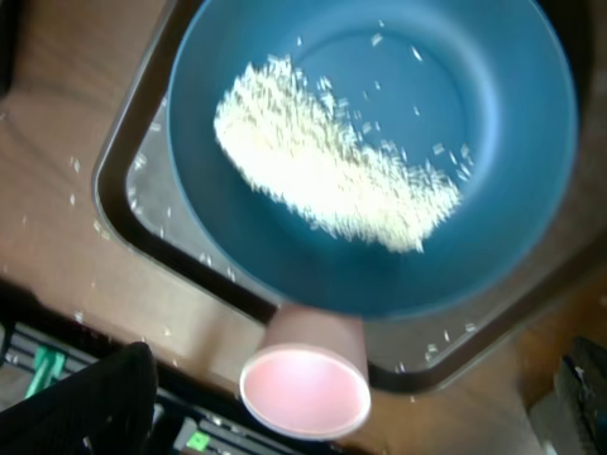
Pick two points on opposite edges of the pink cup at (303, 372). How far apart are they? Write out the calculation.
Real span: about 6.9 cm
Edge pixels: (248, 360), (368, 388)
Span in pixels = sqrt((368 - 248)^2 + (388 - 360)^2) = 123 px
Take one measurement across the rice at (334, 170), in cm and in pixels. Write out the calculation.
Real span: about 14.8 cm
Edge pixels: (233, 89), (422, 241)
Span in pixels = sqrt((422 - 233)^2 + (241 - 89)^2) = 243 px
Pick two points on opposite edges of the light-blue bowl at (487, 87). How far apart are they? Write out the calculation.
Real span: about 20.2 cm
Edge pixels: (173, 159), (573, 159)
Span in pixels = 573 - 173 = 400 px
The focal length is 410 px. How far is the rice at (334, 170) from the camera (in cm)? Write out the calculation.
Depth = focal length * real span / span in pixels = 410 * 14.8 / 243 = 25.0 cm
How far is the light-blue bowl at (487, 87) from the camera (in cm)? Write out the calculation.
Depth = focal length * real span / span in pixels = 410 * 20.2 / 400 = 20.7 cm
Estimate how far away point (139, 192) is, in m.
0.279
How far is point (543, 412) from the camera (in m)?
0.339
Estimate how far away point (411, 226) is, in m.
0.268
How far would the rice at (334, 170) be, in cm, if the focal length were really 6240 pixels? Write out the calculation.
Depth = focal length * real span / span in pixels = 6240 * 14.8 / 243 = 380.0 cm
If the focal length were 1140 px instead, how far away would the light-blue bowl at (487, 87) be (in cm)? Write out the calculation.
Depth = focal length * real span / span in pixels = 1140 * 20.2 / 400 = 57.6 cm
